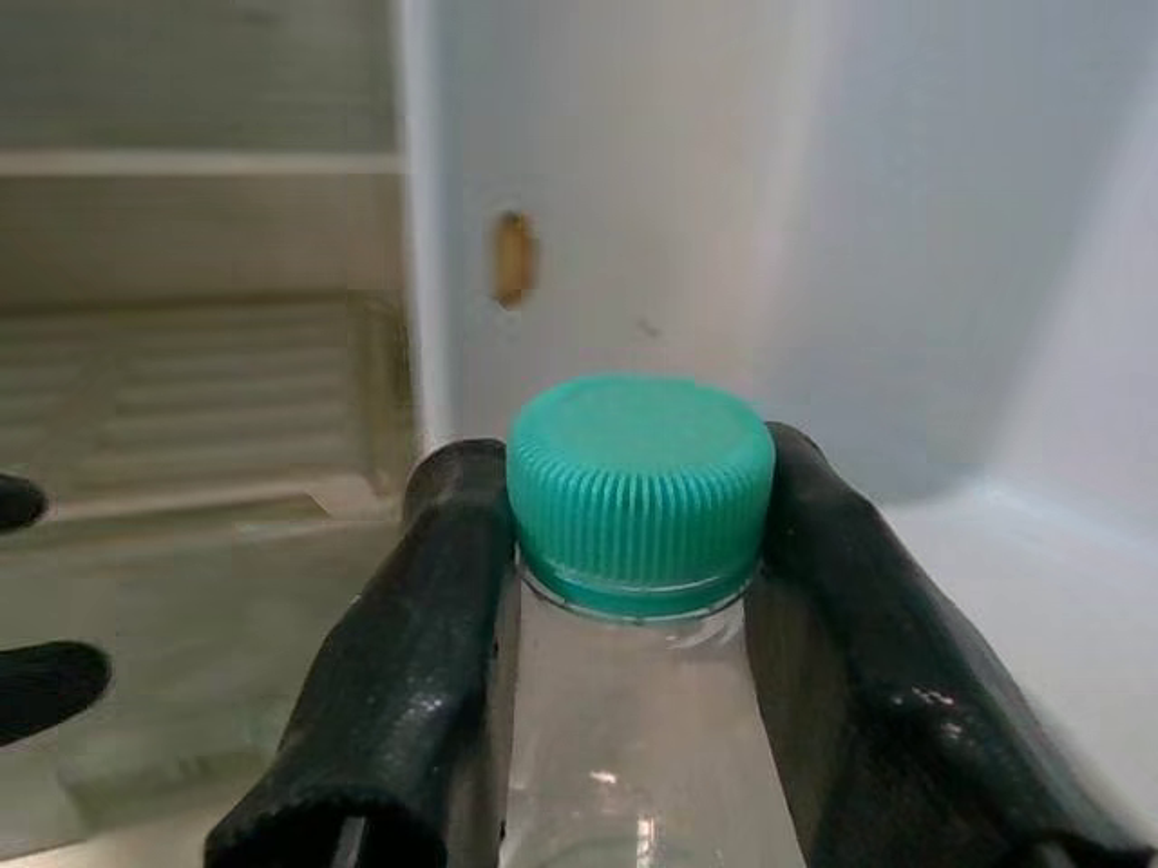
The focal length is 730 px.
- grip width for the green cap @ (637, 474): 3cm
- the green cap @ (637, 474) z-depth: 7cm
